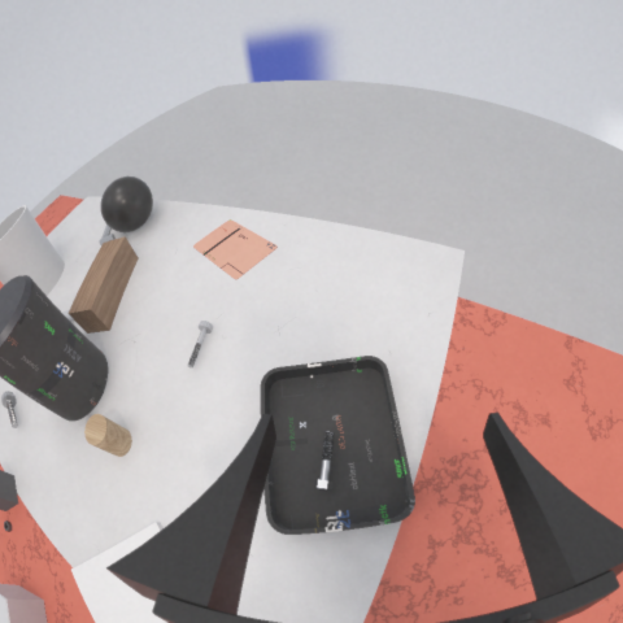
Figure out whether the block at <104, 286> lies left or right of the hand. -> left
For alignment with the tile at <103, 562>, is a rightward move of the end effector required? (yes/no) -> No.
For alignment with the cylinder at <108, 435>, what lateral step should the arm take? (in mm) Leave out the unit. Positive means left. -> 176
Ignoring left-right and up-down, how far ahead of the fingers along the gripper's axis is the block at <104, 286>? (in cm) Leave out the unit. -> 14.3
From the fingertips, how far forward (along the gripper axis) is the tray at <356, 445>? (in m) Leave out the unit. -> 0.053
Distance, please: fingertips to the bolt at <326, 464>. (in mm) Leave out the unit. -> 81
